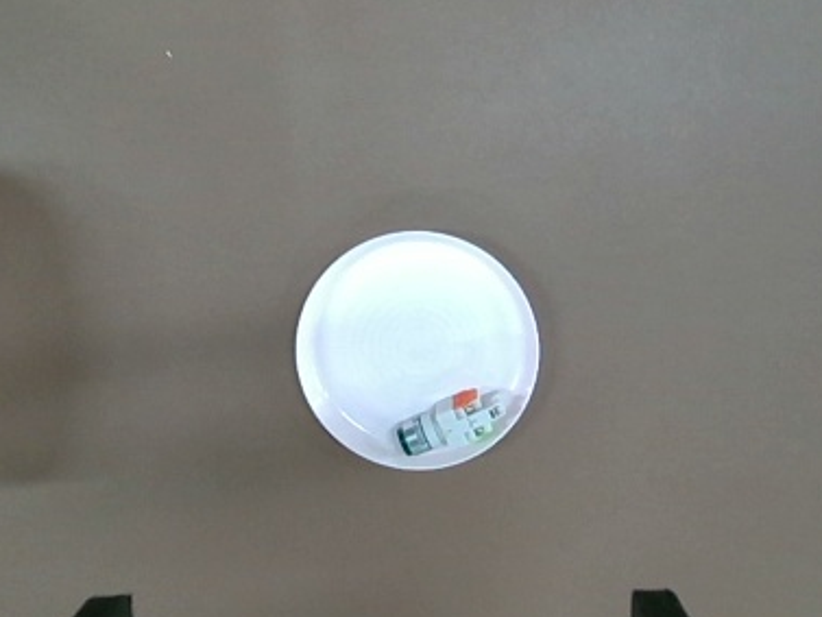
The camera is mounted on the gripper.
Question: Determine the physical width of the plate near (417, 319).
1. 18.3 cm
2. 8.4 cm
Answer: 1

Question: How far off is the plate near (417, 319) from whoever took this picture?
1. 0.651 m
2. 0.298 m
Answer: 1

